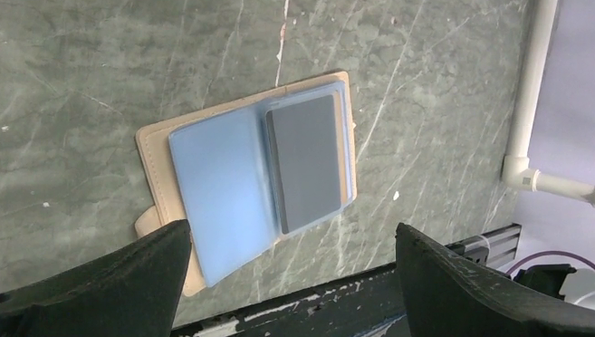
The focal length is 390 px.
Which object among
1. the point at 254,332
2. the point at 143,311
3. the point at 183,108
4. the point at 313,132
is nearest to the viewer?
the point at 143,311

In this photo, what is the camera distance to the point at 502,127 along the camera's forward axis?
0.55 meters

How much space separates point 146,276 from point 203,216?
0.11 m

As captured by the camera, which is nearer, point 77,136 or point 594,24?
point 77,136

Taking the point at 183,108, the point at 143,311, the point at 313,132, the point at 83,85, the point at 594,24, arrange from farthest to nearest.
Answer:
the point at 594,24, the point at 313,132, the point at 183,108, the point at 83,85, the point at 143,311

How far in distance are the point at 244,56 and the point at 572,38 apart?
2.317ft

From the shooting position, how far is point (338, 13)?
279mm

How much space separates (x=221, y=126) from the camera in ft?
0.72

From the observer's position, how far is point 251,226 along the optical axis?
0.24 meters

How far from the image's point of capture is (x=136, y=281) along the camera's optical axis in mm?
102

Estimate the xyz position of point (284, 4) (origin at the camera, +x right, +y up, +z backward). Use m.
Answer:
(-0.008, 0.101, -0.245)

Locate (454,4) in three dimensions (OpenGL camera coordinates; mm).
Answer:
(156, 163, -390)

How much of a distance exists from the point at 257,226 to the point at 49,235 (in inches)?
4.43

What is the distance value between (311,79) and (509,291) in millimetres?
211

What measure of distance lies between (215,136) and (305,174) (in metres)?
0.07

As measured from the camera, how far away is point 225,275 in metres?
0.23

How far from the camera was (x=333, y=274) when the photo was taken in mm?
336

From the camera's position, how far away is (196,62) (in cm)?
21.1

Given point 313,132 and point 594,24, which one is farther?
point 594,24

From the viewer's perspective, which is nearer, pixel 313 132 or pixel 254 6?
pixel 254 6

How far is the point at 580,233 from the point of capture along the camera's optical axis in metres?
0.67

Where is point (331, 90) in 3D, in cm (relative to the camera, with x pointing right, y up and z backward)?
(2.3, 5.2, -26.2)

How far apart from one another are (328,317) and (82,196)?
0.771 feet
